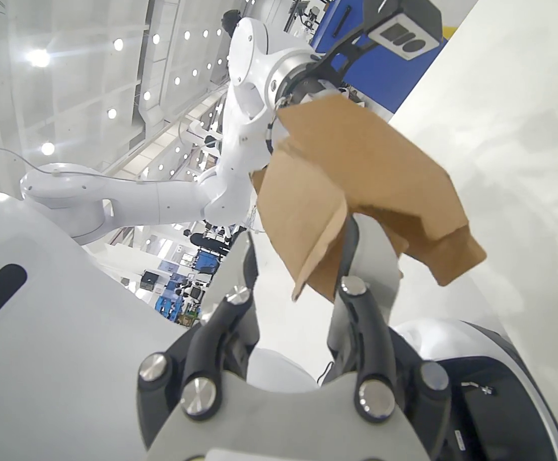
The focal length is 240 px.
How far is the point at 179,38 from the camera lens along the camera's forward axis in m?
5.44

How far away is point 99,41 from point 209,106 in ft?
9.14

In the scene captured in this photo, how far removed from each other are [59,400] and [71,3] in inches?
212.64

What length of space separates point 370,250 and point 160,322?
0.34 m

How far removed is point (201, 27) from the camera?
5677 millimetres

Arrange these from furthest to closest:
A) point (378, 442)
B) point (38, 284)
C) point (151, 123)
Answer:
point (151, 123) → point (38, 284) → point (378, 442)

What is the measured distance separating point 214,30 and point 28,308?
308.30 inches

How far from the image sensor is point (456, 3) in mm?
1706

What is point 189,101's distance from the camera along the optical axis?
6.48 meters

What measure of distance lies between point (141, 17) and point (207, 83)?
2.16 metres

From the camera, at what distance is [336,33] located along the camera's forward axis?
3.692ft

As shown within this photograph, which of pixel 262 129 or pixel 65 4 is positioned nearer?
pixel 262 129

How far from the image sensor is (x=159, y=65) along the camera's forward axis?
5.46 meters

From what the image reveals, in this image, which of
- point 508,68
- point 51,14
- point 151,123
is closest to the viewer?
point 508,68

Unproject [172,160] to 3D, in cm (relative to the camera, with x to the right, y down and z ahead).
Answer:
(-275.3, -189.2, 641.3)

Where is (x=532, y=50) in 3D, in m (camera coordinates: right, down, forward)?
(0.352, -0.250, 0.299)

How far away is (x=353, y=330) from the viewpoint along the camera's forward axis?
73 millimetres

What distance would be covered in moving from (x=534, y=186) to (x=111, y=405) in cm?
50.3

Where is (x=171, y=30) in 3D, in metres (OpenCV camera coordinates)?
(-2.350, -4.446, 5.181)

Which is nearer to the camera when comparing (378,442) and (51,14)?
(378,442)

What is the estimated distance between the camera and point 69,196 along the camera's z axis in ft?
1.29

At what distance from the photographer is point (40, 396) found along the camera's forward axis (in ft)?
0.66

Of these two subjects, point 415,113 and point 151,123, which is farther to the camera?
point 151,123
